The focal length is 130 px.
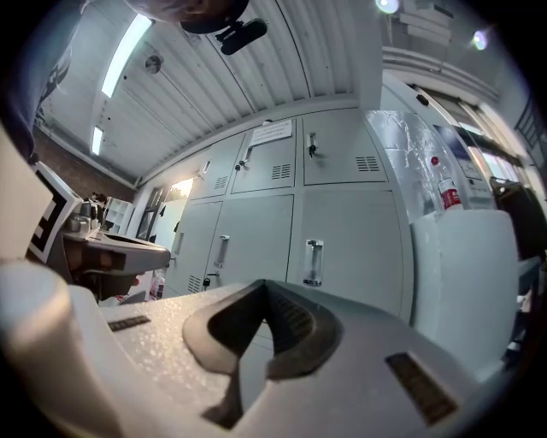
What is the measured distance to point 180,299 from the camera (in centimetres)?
6.1

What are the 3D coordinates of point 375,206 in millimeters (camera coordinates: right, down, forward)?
(283, -32, 281)

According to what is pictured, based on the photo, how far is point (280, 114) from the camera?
1.229m

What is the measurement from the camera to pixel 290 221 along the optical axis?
0.364m

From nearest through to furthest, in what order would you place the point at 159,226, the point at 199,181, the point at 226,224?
the point at 226,224 < the point at 199,181 < the point at 159,226

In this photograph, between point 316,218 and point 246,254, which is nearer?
point 316,218

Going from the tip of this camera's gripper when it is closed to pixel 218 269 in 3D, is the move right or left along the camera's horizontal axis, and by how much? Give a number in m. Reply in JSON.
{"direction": "left", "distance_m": 0.157}

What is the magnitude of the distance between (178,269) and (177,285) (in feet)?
0.232

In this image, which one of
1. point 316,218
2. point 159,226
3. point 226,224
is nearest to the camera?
point 316,218

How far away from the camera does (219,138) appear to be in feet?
5.264

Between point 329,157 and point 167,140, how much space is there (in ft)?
9.033

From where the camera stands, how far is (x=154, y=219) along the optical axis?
7.687 ft

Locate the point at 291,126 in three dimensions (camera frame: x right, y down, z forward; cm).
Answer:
(11.4, -43.4, 52.5)

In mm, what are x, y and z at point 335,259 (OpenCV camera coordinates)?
(162, 97, 281)

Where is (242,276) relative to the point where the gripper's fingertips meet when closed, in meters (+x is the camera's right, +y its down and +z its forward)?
(-0.067, 0.117, 0.251)

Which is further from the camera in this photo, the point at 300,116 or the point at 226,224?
the point at 300,116

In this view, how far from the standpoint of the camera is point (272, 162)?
0.482m

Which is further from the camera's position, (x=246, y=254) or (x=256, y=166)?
(x=256, y=166)

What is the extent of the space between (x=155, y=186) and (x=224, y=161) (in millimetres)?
3692

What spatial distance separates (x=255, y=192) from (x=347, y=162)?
329 mm

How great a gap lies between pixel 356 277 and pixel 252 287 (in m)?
0.275

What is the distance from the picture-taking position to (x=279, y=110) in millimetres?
1213

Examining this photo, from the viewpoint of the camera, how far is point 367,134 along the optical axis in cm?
35.9

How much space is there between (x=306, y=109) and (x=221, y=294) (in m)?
1.686

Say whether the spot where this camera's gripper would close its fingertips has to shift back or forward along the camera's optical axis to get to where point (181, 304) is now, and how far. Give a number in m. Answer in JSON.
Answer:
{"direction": "back", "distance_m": 0.050}

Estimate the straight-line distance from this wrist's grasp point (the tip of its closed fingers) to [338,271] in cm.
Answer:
24.7

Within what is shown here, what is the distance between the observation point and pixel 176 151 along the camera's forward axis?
81.92 inches
